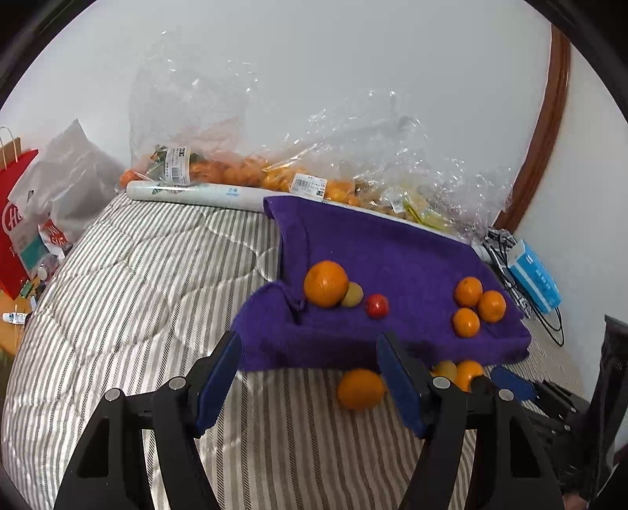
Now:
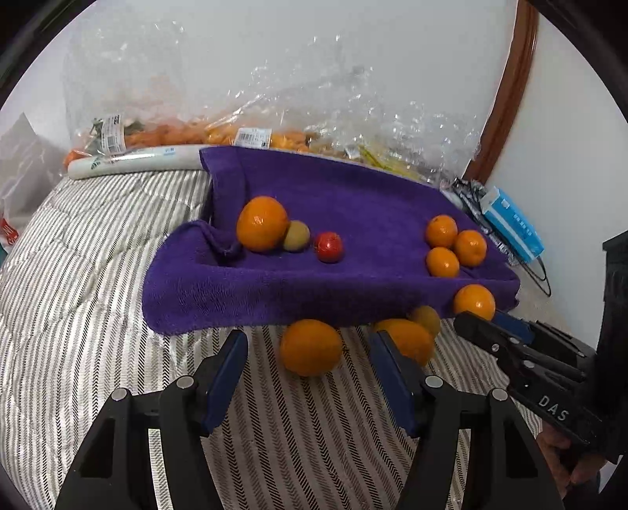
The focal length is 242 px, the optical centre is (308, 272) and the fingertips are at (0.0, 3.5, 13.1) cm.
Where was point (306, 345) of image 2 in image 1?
[357, 388]
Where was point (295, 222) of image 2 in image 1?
[352, 284]
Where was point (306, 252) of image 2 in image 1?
[359, 309]
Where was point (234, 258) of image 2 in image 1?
[302, 311]
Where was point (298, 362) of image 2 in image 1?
[349, 399]
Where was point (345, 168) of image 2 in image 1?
[393, 226]
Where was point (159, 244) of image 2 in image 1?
[231, 288]
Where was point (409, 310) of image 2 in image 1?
[436, 363]
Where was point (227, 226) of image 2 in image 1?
[295, 282]
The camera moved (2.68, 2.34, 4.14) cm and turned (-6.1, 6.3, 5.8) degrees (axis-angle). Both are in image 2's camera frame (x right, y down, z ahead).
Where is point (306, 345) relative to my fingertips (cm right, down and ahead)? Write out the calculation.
In image 1: (357, 388)
Lens distortion: too large to triangulate
Depth ≈ 11.8 cm
Right of the camera = (x - centre x) · depth / focal length = (306 - 308) · 11.8 / 242 = -0.1 cm
Down from the camera = (y - centre y) · depth / focal length = (345 - 272) · 11.8 / 242 = 3.6 cm
Offset = (right, down, depth) - fingertips = (-0.1, 3.6, 11.8) - (0.0, 3.5, 13.1) = (-0.1, 0.1, -1.3) cm
Between the fingers? yes
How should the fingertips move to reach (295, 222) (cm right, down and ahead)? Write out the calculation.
In image 1: (352, 284)
Lens distortion: small
With the camera's turn undone = (352, 284) rotated by (6.1, -6.3, -5.8) degrees = (325, 255)
Shift in y = 255 - 222 = 33 px
Pixels from centre = 255 - 272 = -17 px
Depth = (focal length · move down - pixels from centre · move ahead) / shift = (242 · 2.34 - (-17) · 4.14) / 33 = (566.28 - (-70.38)) / 33 = 636.66 / 33 = 19.3 cm
Right of the camera = (x - centre x) · depth / focal length = (295 - 308) · 19.3 / 242 = -1.0 cm
Down from the camera = (y - centre y) · depth / focal length = (222 - 272) · 19.3 / 242 = -4.0 cm
Offset = (right, down, depth) - fingertips = (-1.0, -4.0, 19.3) - (0.0, 3.5, 13.1) = (-1.0, -7.5, 6.2) cm
Between the fingers? no
